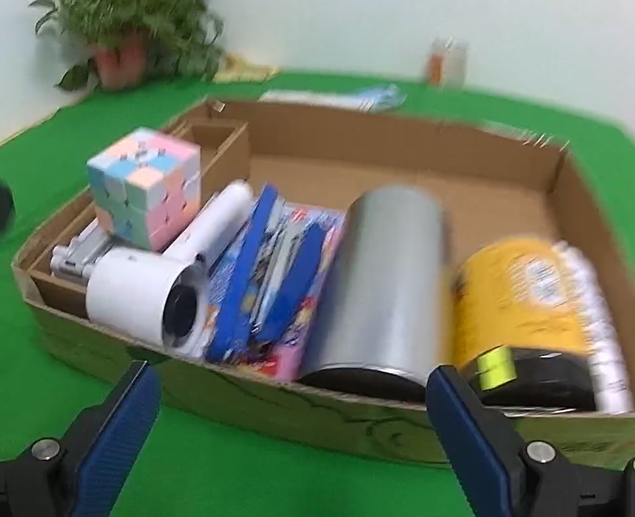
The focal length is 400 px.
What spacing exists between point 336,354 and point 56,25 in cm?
110.4

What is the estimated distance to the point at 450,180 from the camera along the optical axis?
1.588 ft

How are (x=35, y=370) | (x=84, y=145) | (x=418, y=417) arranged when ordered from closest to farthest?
(x=418, y=417) < (x=35, y=370) < (x=84, y=145)

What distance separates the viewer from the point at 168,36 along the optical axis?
855 millimetres

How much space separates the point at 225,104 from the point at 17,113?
0.66 metres

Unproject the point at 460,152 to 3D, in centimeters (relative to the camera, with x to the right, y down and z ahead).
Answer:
(17.9, -13.0, 47.1)

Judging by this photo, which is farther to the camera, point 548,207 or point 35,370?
point 548,207

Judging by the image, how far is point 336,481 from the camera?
215 millimetres

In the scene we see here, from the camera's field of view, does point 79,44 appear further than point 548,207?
Yes

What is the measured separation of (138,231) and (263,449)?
0.511 feet

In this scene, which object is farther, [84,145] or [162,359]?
[84,145]

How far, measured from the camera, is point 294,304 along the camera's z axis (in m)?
0.22

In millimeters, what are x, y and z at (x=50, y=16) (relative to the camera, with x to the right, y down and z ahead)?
(-661, -613, 723)

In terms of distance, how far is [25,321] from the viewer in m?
0.30

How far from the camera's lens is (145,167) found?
224mm

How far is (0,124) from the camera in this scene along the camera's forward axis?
0.69 m

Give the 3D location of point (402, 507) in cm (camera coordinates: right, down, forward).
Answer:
(5.1, 14.4, 20.1)

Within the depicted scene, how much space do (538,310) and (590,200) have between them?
221mm

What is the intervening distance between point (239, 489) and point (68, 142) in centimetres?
74.4

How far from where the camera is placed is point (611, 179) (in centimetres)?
56.0

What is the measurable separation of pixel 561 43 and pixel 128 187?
1.11 meters

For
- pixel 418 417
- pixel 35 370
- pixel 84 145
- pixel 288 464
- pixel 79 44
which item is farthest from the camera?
pixel 79 44

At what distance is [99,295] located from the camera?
0.20 m
